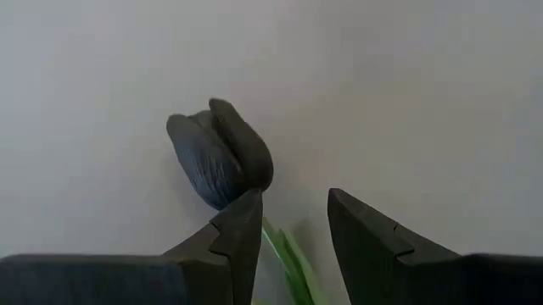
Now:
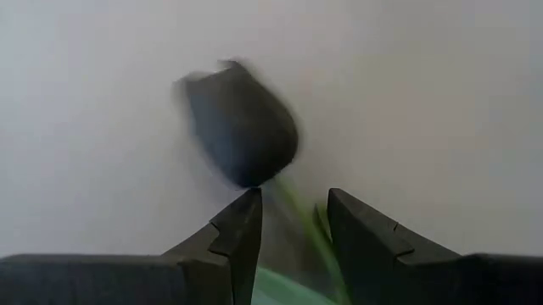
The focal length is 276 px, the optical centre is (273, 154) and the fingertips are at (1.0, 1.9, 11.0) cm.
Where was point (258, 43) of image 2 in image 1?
[234, 85]
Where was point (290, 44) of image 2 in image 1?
[263, 85]
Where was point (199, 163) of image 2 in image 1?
[183, 183]
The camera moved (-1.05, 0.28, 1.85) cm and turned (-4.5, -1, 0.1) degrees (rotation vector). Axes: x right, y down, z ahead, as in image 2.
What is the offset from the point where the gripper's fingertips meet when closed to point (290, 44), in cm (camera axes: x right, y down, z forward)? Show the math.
In image 1: (263, 85)
Lens distortion: small
With the camera's turn undone = (263, 85) rotated by (4.5, 1, -0.1) degrees = (268, 62)
Parallax in x = 268 - 290 = -22 px
Pixels from centre = 268 - 273 = -5 px
Depth = (focal length × move right - pixels from centre × move ahead) / parallax = (276 × (-1.05) - (-5) × 1.85) / (-22) = (-289.8 - (-9.25)) / (-22) = -280.55 / (-22) = 12.8 cm
Right of the camera = (x - centre x) × depth / focal length = (290 - 273) × 12.8 / 276 = 0.8 cm
Down from the camera = (y - centre y) × depth / focal length = (44 - 154) × 12.8 / 276 = -5.1 cm
Offset = (right, down, depth) - fingertips = (0.8, -5.1, 12.8) - (1.0, 1.9, 11.0) = (-0.2, -7.0, 1.8) cm
Is that point where the fingertips would close? no
